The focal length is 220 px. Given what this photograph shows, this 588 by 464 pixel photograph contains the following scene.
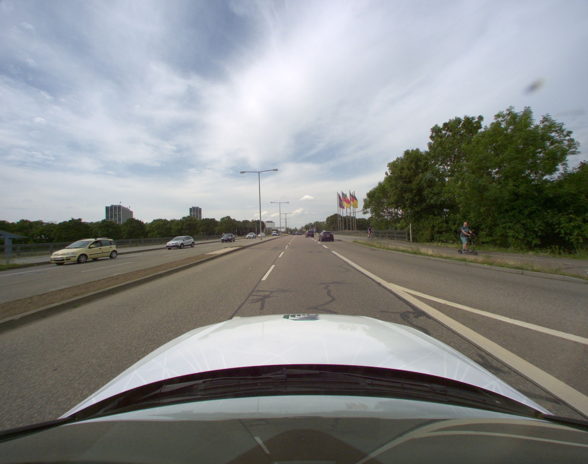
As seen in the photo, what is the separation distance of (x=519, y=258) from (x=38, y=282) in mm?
19971

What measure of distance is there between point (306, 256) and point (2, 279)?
13369mm

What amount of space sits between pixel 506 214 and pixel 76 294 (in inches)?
756

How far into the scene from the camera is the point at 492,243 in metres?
14.2

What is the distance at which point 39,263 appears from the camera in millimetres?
14275

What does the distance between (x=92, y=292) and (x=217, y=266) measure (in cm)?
458

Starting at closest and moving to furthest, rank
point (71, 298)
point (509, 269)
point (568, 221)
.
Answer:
1. point (71, 298)
2. point (509, 269)
3. point (568, 221)

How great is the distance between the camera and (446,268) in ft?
29.4

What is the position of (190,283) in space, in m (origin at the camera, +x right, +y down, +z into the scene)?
(-3.23, 1.55, 6.58)

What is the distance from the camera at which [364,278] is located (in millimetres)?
6887

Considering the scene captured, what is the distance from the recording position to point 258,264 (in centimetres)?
1019

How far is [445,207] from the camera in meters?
18.3

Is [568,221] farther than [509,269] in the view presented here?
Yes

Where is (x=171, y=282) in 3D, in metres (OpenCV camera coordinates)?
(-3.86, 1.57, 6.70)

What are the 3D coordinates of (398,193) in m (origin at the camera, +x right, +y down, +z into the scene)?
(8.71, -3.16, 19.05)

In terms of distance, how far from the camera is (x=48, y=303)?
175 inches

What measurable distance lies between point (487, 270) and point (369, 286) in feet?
20.0

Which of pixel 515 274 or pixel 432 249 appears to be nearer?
pixel 515 274

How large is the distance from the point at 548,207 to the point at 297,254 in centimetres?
1439

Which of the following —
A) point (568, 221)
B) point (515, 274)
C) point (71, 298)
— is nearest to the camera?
point (71, 298)

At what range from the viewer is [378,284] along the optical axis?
608 centimetres

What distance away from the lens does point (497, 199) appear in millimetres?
13266

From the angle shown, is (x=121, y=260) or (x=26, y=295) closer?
(x=26, y=295)
